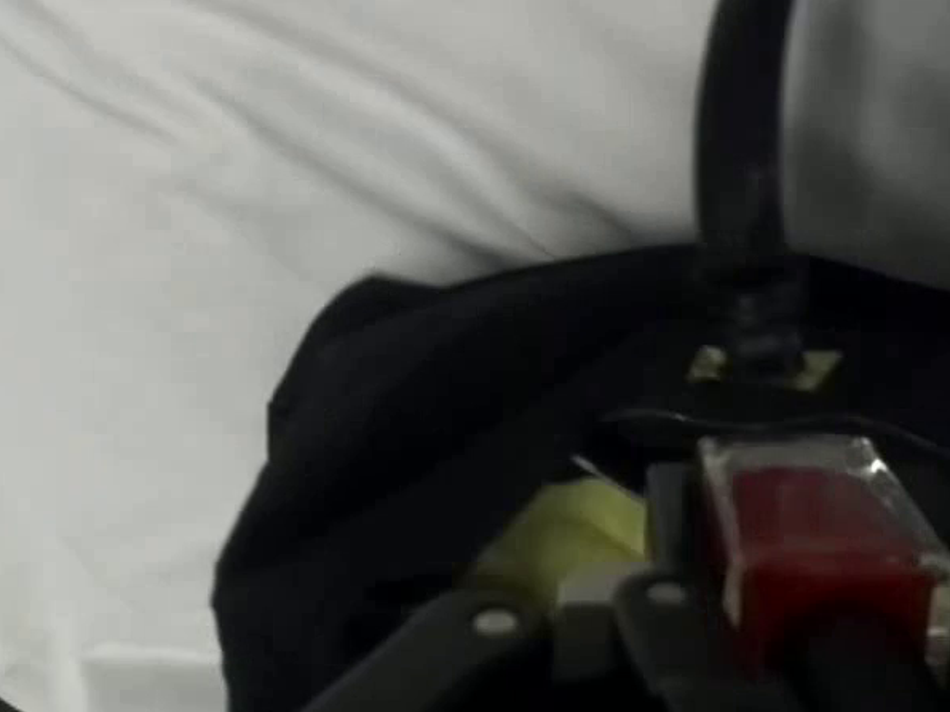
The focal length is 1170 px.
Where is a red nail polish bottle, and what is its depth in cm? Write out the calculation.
Location: (826, 538)
Endpoints: (726, 560), (942, 545)
Apparent size = sqrt((942 - 726)^2 + (560 - 545)^2) = 217 px
Physical size: about 2.6 cm
Depth = focal length * physical size / apparent size = 1170 * 2.6 / 217 = 14.0 cm
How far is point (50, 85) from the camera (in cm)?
34.6
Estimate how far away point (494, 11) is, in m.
0.301
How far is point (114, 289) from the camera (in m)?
0.378
